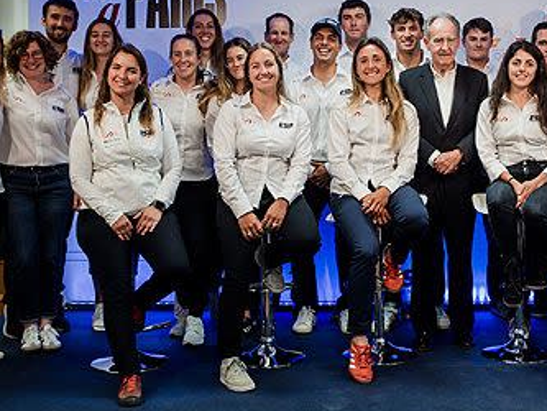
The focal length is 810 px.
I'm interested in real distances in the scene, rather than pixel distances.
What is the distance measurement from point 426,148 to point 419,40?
0.69 m

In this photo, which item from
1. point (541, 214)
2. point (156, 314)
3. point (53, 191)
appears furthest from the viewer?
point (156, 314)

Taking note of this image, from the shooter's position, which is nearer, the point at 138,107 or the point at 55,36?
the point at 138,107

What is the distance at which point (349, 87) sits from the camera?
463 cm

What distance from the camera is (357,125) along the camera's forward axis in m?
3.82

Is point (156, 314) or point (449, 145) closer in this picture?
point (449, 145)

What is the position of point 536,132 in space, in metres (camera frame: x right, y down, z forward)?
(1.28, -0.35, 3.80)

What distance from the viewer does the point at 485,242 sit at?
228 inches

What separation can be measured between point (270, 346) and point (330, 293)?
6.32ft

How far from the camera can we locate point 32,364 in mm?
4137

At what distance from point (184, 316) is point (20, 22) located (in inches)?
223

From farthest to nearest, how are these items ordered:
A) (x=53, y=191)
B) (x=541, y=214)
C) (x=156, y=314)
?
(x=156, y=314) → (x=53, y=191) → (x=541, y=214)

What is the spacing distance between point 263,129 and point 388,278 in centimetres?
92

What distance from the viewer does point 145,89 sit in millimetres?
3735

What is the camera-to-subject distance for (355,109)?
151 inches

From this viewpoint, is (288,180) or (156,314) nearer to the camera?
(288,180)

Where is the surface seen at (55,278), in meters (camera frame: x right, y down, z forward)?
(-1.12, 0.37, 4.42)

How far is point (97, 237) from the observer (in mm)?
3521

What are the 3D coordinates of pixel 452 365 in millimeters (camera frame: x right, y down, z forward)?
(844, 754, 3780)

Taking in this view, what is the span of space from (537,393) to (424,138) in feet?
4.45

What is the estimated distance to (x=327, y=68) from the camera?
4.81 m

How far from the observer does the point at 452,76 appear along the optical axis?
13.4 ft

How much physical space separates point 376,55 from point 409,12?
0.54 m
